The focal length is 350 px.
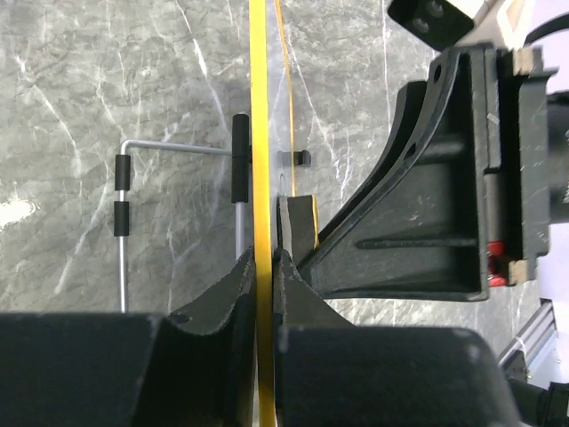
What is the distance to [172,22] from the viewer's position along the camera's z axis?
0.289m

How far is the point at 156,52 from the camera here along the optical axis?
0.919 ft

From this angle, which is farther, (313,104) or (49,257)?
(313,104)

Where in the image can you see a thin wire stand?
(178, 148)

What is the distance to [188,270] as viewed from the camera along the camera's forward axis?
290mm

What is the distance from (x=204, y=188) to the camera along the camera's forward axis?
0.301m

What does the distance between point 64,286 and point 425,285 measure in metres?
0.231

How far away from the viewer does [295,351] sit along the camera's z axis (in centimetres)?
3.2

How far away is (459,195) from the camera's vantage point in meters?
0.144

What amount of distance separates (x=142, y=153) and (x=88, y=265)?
0.093m

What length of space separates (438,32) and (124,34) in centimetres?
22.6

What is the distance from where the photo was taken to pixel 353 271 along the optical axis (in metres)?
0.155

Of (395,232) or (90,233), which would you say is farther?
(90,233)

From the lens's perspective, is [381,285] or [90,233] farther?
[90,233]

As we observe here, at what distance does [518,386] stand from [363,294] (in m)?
0.597

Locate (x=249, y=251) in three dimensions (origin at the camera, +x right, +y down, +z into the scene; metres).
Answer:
(-0.013, 0.014, 0.138)

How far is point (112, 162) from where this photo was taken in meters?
0.259

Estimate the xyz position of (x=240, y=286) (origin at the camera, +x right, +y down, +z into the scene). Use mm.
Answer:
(-12, 20, 100)
